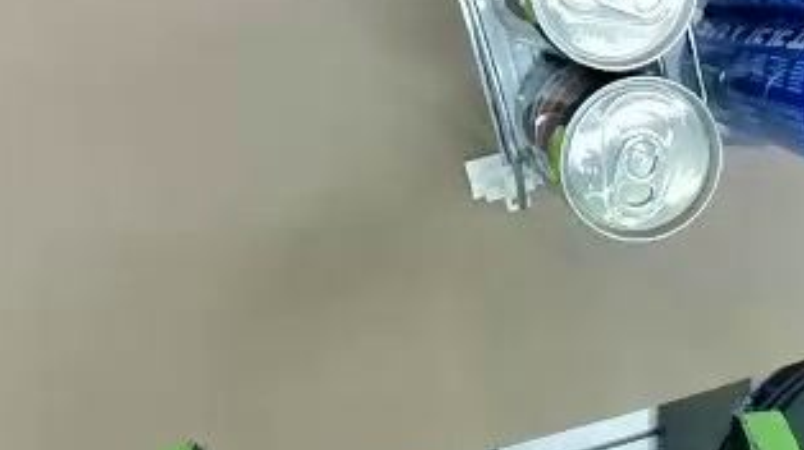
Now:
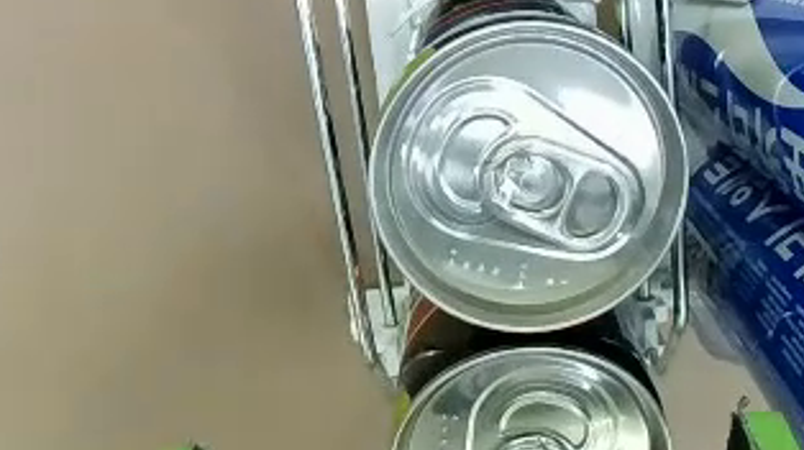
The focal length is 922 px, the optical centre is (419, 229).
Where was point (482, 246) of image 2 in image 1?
[596, 25]
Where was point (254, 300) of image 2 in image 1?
[395, 179]
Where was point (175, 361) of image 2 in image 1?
[338, 239]
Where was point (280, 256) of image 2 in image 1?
[411, 143]
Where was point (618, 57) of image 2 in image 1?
out of view
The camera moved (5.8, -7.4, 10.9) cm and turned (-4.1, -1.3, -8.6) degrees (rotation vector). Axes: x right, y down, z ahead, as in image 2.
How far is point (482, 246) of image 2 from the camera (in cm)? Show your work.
Same point in image 1: (596, 25)
Lens distortion: small
With the camera's turn undone = (596, 25) rotated by (4.1, 1.3, 8.6) degrees = (655, -15)
Disparity in y = -15 - 246 = -261 px
Pixels from centre = -15 - 229 = -244 px
Depth = (focal length * move down - pixels from centre * move ahead) / disparity = (922 * (-7.4) - (-244) * 10.9) / (-261) = (-6822.8 - (-2659.6)) / (-261) = -4163.2 / (-261) = 16.0 cm
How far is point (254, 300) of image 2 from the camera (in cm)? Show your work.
Same point in image 1: (395, 179)
Lens distortion: small
With the camera's turn undone = (395, 179) rotated by (4.1, 1.3, 8.6) degrees = (429, 111)
Disparity in y = 111 - 300 = -189 px
Pixels from centre = 111 - 229 = -118 px
Depth = (focal length * move down - pixels from centre * move ahead) / disparity = (922 * (-7.4) - (-118) * 10.9) / (-189) = (-6822.8 - (-1286.2)) / (-189) = -5536.6 / (-189) = 29.3 cm
